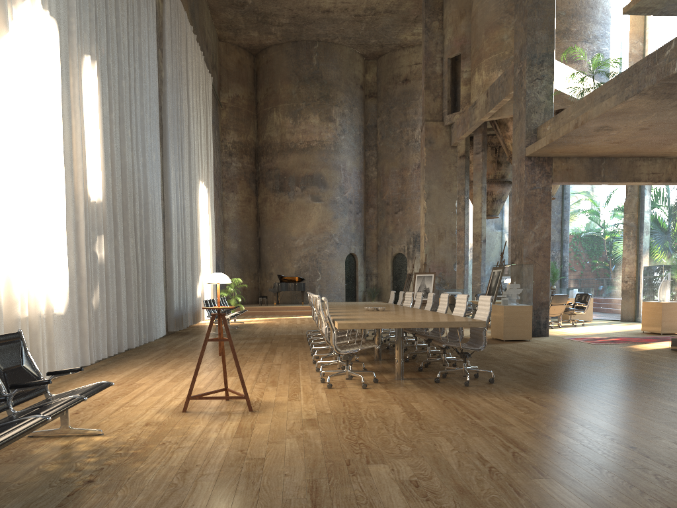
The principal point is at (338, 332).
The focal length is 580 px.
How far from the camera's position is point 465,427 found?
4.70 metres

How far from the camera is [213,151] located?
2260cm

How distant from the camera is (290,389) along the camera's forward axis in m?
6.47

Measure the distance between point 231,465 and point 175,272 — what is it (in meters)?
11.1

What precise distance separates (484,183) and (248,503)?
56.4 ft

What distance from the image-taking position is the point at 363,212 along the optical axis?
1066 inches

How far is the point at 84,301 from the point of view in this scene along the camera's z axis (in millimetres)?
7938

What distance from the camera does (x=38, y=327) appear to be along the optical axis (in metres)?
6.42

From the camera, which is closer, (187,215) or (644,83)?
(644,83)

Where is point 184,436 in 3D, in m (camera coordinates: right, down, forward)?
(-1.20, 0.80, 4.51)

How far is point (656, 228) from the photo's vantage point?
33139 mm

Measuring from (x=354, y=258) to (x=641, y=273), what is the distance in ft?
52.5

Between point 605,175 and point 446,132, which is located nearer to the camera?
point 605,175

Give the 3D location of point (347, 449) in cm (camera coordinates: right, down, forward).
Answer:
(6, 83, 411)

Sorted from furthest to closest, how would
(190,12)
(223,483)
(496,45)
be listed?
(190,12)
(496,45)
(223,483)

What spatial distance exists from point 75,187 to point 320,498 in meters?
6.43

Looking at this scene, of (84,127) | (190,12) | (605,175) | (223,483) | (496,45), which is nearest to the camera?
(223,483)

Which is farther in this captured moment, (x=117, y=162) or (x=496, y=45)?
(x=496, y=45)

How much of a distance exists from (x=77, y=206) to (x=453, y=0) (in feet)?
50.6

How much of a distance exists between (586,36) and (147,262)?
40.8ft

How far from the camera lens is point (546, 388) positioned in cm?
642

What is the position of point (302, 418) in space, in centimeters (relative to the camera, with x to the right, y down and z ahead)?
(-32, 75, 508)

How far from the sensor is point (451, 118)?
18676mm
